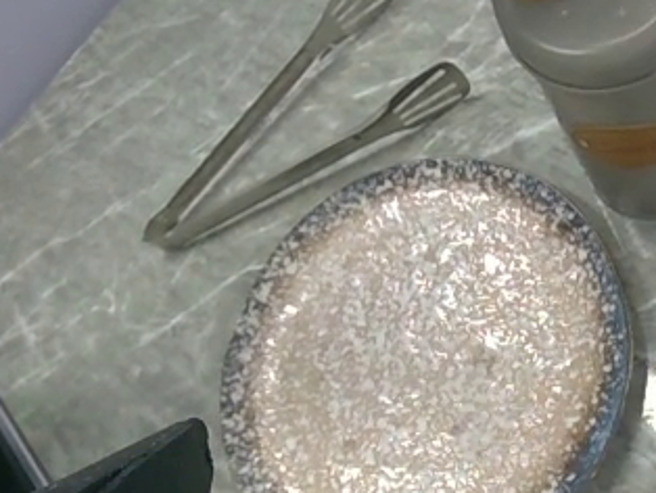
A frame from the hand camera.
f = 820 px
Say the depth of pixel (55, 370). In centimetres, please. Somewhere near 68.4 centimetres.
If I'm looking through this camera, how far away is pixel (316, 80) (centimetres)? Roughly 66.6 centimetres from the viewpoint.
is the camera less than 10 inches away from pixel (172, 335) No.
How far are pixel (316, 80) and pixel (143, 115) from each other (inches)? Around 6.8 inches.
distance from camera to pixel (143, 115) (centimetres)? Depth: 75.6 centimetres.
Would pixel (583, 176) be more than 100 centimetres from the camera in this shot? No.
